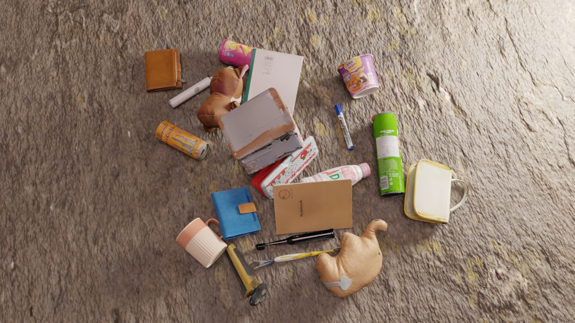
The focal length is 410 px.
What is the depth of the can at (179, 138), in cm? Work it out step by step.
Edges: (157, 127), (206, 153)
Actual size parallel to the image plane ≈ 15.8 cm
Size in pixels = √((206 − 157)² + (153 − 127)²) = 55 px
Distance from the camera = focal length × actual size ÷ size in pixels = 410 × 15.8 ÷ 55 = 117.8 cm
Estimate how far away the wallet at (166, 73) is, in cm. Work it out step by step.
Edges: (163, 49), (163, 90)
Actual size parallel to the image plane ≈ 12.4 cm
Size in pixels = 90 − 49 = 41 px
Distance from the camera = focal length × actual size ÷ size in pixels = 410 × 12.4 ÷ 41 = 124.0 cm
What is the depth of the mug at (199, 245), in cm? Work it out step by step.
Edges: (188, 224), (221, 255)
Actual size parallel to the image plane ≈ 11.9 cm
Size in pixels = √((221 − 188)² + (255 − 224)²) = 45 px
Distance from the camera = focal length × actual size ÷ size in pixels = 410 × 11.9 ÷ 45 = 108.4 cm
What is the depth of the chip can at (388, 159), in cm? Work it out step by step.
Edges: (384, 112), (393, 195)
Actual size parallel to the image plane ≈ 23.6 cm
Size in pixels = √((393 − 384)² + (195 − 112)²) = 83 px
Distance from the camera = focal length × actual size ÷ size in pixels = 410 × 23.6 ÷ 83 = 116.6 cm
